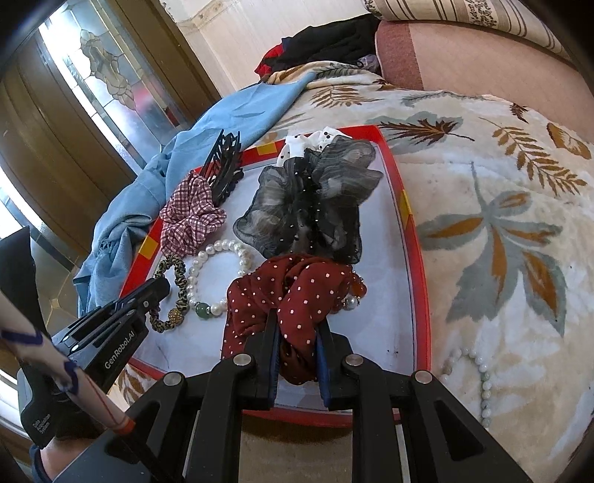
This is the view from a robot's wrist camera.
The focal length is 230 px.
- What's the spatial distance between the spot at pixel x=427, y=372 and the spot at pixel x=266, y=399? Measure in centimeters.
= 5.8
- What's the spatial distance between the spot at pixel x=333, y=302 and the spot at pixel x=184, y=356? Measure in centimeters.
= 12.6
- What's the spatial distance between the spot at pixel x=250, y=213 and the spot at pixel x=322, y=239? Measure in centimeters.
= 5.6
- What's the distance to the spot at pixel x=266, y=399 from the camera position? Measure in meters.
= 0.065
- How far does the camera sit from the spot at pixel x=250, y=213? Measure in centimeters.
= 15.8
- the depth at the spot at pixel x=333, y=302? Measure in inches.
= 4.3
